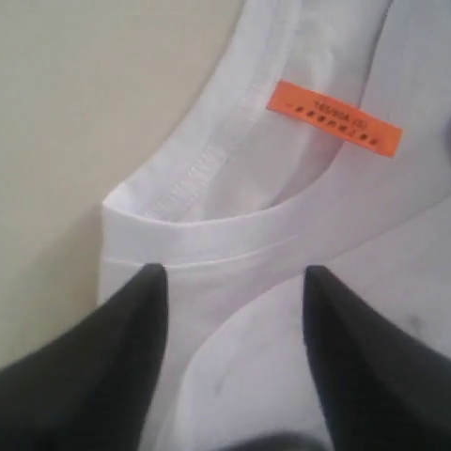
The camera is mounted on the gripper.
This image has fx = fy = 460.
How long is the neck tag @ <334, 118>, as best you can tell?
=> 2.2 inches
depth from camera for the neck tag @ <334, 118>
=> 7.5 inches
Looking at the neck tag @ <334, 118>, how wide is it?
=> 0.5 inches
